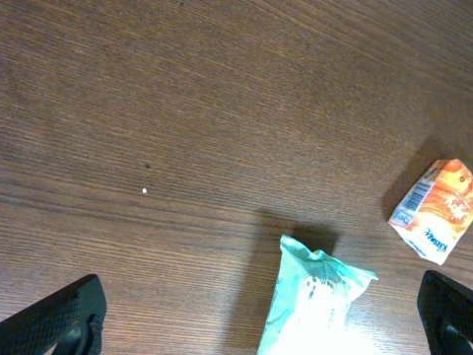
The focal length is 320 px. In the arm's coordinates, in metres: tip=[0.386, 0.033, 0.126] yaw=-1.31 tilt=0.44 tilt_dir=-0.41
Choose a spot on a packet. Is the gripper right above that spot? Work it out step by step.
Packet: at (435, 213)
Spot straight below the gripper: (207, 203)
Offset right in the picture: about 0.179 m
Offset up in the picture: about -0.012 m
Picture right, in the arm's axes = (cos(yaw), sin(yaw)) = (cos(-1.31), sin(-1.31)) = (0.258, -0.966)
Picture up, in the arm's axes = (-sin(yaw), cos(yaw)) = (0.966, 0.258)
Move = offset right * picture right + offset up * picture up = 0.179 * (0.258, -0.966) + (-0.012) * (0.966, 0.258) = (0.035, -0.176) m
Target = tip + move = (0.386, 0.033) + (0.035, -0.176) = (0.421, -0.143) m
Distance to move = sqrt(0.035^2 + (-0.176)^2) = 0.179 m
Lined up (within 0.02 m)? 0.179 >= 0.02, so no
